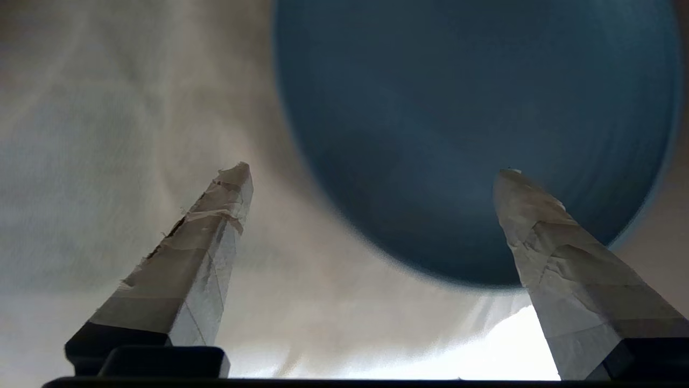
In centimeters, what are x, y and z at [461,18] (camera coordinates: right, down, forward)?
(5.3, -8.2, 15.7)

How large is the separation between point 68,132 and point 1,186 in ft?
0.084

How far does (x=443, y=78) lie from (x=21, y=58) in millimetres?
153

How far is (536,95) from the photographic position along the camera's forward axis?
171 millimetres

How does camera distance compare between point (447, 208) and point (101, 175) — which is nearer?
point (101, 175)

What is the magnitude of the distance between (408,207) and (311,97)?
6.3 cm

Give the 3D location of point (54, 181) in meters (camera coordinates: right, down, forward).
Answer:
(-0.098, -0.006, 0.116)

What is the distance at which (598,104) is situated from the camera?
179 mm

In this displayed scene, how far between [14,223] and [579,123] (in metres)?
0.242

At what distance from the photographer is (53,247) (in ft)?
0.394

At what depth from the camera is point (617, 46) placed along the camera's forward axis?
173 mm

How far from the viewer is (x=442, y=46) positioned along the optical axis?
6.06 inches

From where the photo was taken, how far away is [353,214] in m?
0.144

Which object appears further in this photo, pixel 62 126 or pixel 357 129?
pixel 357 129

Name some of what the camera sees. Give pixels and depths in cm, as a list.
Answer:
- plate (473, 134): 16.4 cm

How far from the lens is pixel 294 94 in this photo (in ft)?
0.452

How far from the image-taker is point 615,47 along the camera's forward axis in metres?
0.174
